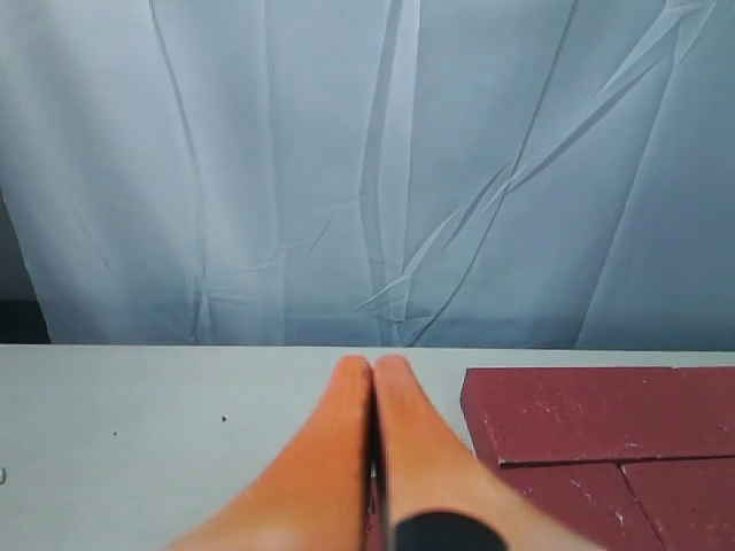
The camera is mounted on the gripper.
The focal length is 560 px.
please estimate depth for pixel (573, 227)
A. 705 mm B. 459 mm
A
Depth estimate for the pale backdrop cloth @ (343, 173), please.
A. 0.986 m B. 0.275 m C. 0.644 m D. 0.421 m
C
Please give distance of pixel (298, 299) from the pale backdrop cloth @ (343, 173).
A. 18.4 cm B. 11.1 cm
A
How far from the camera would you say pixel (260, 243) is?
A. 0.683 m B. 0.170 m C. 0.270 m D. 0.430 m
A
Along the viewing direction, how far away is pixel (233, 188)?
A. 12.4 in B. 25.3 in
B
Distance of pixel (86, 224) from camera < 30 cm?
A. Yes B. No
B
